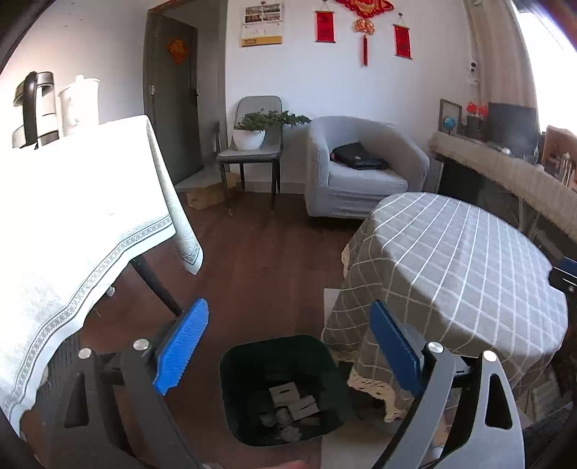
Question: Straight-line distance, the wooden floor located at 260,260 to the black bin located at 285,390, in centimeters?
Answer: 68.0 centimetres.

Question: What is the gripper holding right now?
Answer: Nothing that can be seen.

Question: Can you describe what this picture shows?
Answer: A living room with cloth-covered tables, a grey armchair, a chair with a potted plant on it and red wall hangings, seen past gripper fingers with blue pads and a black bin on the floor.

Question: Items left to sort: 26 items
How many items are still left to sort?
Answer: There are 26 items left to sort.

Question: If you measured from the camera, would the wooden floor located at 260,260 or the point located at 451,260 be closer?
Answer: The point located at 451,260.

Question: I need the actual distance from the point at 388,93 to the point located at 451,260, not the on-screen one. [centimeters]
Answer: 166.7 centimetres.

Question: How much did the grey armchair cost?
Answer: The photo can't show what the armchair cost.

